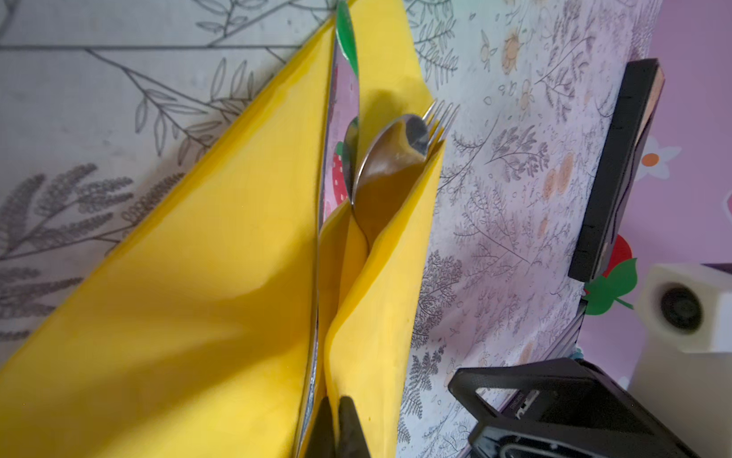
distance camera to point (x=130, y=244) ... 2.7 in
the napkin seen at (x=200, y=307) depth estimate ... 3.2 in
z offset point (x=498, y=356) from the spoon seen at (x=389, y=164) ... 7.5 in
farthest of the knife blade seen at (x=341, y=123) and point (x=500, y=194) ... point (x=500, y=194)
